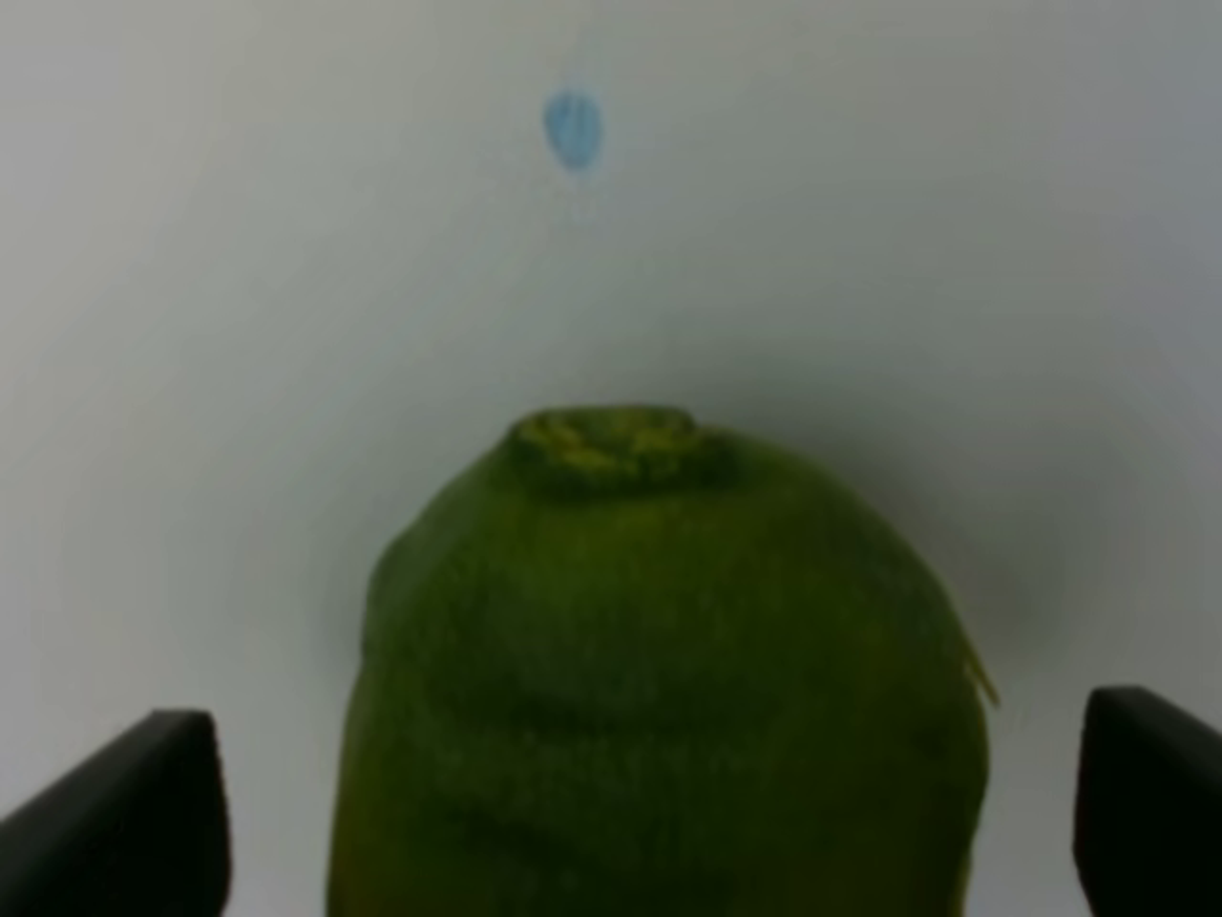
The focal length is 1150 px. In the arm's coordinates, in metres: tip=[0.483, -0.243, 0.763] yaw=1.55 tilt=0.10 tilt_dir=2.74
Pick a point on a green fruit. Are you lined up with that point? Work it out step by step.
Green fruit: at (669, 682)
Going straight down, the gripper lands at: (654, 762)
Error right in the picture ≈ 0.001 m
Error up in the picture ≈ 0.018 m
Picture right, in the arm's axes = (cos(yaw), sin(yaw)) = (cos(1.55), sin(1.55)) = (0.021, 1.000)
Picture up, in the arm's axes = (-sin(yaw), cos(yaw)) = (-1.000, 0.021)
Move = error right * picture right + error up * picture up = 0.001 * (0.021, 1.000) + 0.018 * (-1.000, 0.021) = (-0.018, 0.001) m
Goal = tip + move = (0.483, -0.243) + (-0.018, 0.001) = (0.465, -0.242) m
Distance to move = sqrt((-0.018)^2 + 0.001^2) = 0.018 m
Lined up (within 0.02 m)? 0.018 < 0.02, so yes
